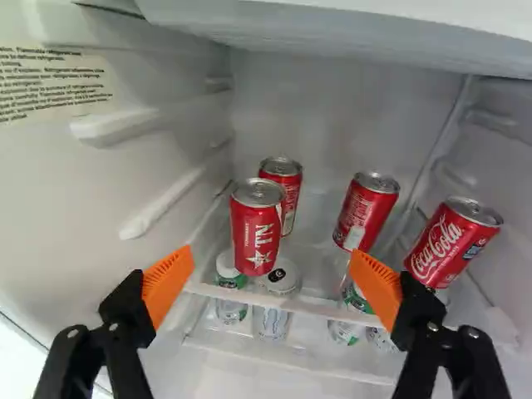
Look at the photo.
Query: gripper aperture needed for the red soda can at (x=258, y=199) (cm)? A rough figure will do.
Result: roughly 5 cm
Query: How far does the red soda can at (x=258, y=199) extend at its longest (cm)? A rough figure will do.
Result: roughly 11 cm
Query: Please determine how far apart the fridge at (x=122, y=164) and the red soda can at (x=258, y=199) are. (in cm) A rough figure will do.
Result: roughly 11 cm
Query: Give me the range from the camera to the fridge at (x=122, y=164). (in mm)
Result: roughly 156 mm
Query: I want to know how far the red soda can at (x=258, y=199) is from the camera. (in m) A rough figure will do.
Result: roughly 0.19 m
